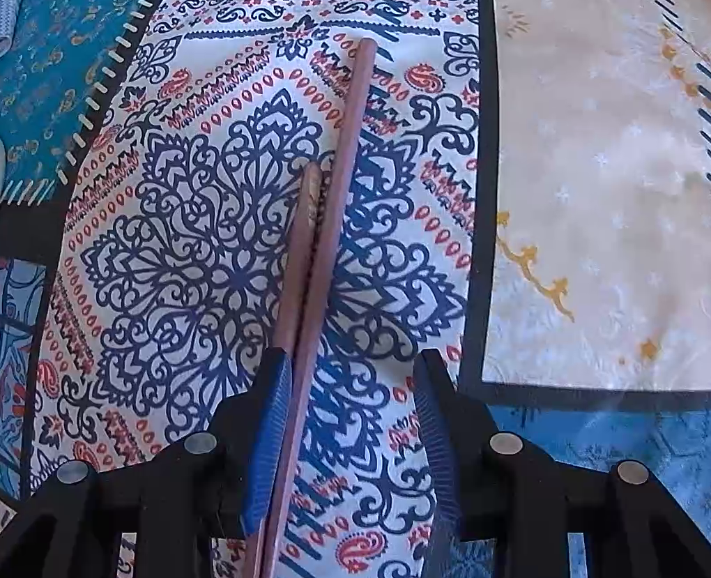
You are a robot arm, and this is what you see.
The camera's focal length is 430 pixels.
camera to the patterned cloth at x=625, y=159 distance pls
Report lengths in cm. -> approximately 12.9cm
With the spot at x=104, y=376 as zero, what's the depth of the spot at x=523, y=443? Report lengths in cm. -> approximately -6.3cm
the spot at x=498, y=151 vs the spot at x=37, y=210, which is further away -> the spot at x=37, y=210
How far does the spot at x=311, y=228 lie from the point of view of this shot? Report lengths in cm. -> approximately 13.7cm
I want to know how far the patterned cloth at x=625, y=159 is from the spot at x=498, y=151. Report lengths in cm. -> approximately 5.0cm
